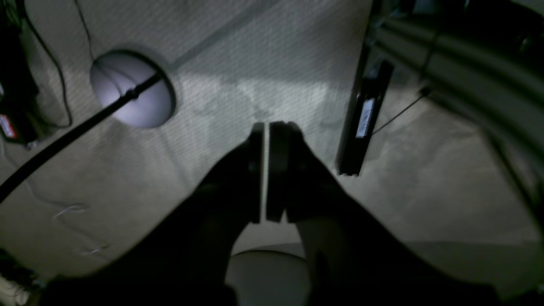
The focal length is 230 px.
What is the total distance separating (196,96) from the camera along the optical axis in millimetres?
234

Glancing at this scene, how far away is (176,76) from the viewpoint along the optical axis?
8.89 inches
